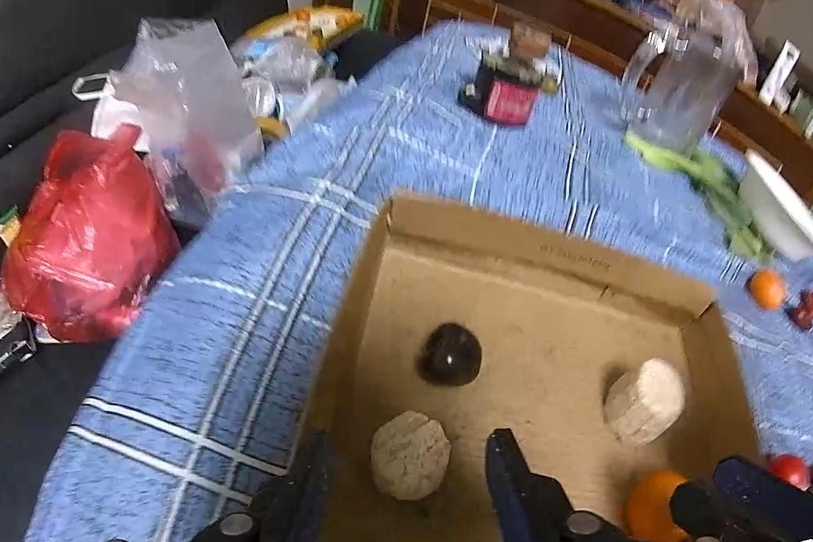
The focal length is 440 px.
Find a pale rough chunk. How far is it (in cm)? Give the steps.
Pixel: (411, 449)
Edges: (410, 411), (410, 500)
Apparent size = 500 − 411 = 89 px
True size ≈ 3.2 cm
Depth = focal length × true size ÷ apparent size = 440 × 3.2 ÷ 89 = 15.8 cm
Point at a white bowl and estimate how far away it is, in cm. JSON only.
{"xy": [763, 194], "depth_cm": 31.8}
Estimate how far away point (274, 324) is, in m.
0.182
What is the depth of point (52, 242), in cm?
36.9
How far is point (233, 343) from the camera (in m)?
0.171
